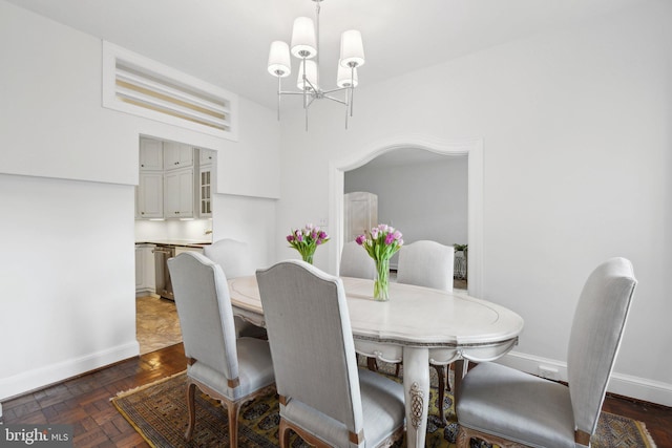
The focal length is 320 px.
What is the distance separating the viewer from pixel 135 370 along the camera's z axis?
2658 millimetres

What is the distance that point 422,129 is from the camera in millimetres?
3166

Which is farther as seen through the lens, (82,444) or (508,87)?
(508,87)

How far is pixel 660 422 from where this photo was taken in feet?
6.46

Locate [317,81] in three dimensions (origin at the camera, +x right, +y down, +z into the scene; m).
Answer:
(-0.14, -1.10, 2.46)

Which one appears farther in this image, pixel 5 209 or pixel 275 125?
pixel 275 125

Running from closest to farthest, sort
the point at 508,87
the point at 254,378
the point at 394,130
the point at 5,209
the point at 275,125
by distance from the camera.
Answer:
the point at 254,378, the point at 5,209, the point at 508,87, the point at 394,130, the point at 275,125

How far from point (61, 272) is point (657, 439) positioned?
414 cm

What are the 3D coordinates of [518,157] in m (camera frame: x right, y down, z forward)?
(1.52, -0.55, 2.67)

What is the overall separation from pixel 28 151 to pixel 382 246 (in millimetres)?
2598

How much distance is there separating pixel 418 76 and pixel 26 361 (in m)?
4.06

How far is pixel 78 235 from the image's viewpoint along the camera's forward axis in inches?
103

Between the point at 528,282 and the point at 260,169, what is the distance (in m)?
3.17

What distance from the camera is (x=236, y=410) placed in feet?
5.10

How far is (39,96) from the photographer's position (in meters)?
2.35

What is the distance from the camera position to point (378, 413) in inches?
50.4

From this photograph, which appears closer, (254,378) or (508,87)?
(254,378)

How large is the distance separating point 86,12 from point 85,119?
77 cm

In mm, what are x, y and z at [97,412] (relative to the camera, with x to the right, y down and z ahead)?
(-1534, 1214, 2051)

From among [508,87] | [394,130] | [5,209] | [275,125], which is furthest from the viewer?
[275,125]

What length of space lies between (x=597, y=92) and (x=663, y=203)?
0.90m

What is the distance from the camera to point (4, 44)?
2.21m

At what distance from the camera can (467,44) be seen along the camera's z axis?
2.74 m
